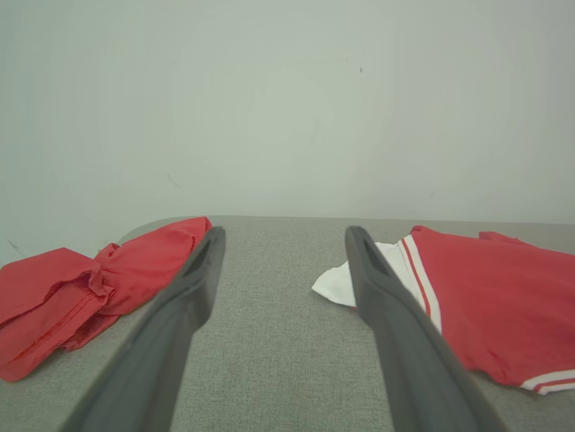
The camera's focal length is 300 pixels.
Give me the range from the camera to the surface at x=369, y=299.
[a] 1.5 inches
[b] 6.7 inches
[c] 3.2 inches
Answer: c
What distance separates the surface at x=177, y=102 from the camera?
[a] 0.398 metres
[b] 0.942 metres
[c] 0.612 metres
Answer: c
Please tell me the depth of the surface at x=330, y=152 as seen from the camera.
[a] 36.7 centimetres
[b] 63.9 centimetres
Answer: b
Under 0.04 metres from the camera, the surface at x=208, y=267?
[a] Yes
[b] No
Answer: b
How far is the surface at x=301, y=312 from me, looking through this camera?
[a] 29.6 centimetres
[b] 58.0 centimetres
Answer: a
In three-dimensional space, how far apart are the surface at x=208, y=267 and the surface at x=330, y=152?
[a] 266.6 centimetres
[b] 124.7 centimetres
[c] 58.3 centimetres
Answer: c
